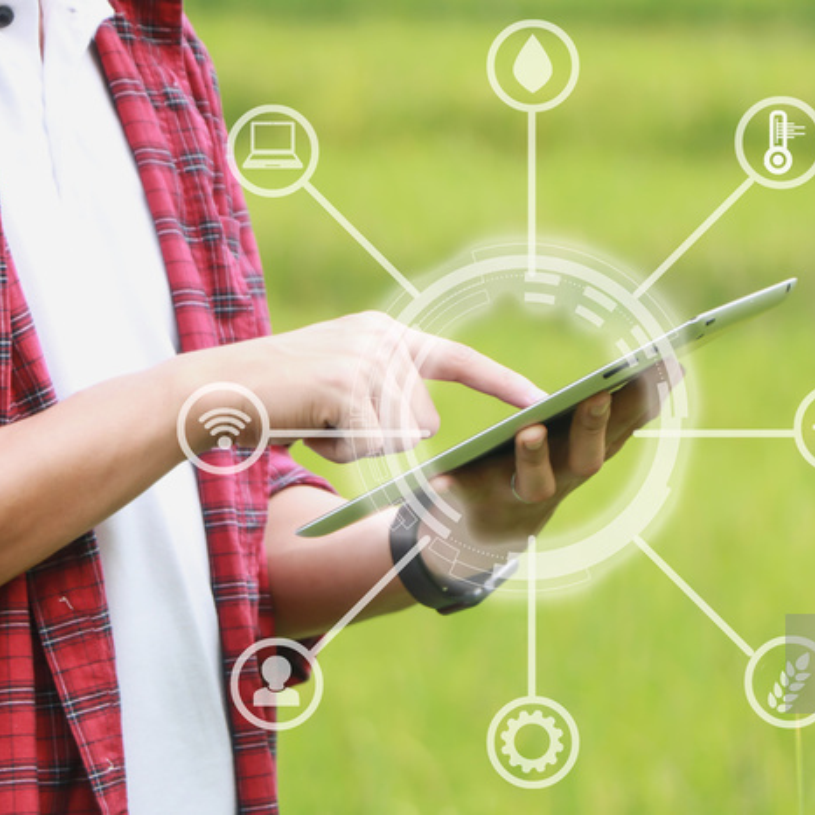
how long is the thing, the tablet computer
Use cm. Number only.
23

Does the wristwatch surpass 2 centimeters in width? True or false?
true

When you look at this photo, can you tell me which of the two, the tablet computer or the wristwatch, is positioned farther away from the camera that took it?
wristwatch

